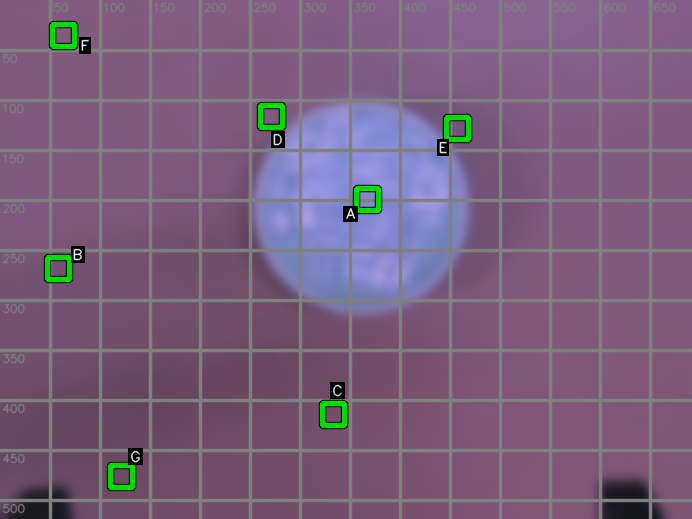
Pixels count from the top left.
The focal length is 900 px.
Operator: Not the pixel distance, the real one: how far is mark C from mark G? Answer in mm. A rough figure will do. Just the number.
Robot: 159
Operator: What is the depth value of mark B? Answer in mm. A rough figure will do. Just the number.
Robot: 636
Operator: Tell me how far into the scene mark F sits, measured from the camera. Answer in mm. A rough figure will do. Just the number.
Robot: 606
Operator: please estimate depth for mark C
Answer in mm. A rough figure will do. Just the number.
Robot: 646
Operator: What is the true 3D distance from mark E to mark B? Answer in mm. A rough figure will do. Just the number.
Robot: 294
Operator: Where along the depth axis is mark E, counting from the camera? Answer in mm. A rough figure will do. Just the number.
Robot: 603
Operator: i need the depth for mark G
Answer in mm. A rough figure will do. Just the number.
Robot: 662
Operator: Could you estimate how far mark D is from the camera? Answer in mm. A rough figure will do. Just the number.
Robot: 609
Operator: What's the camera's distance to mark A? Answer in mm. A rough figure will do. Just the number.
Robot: 583
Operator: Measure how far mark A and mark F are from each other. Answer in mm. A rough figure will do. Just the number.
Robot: 236
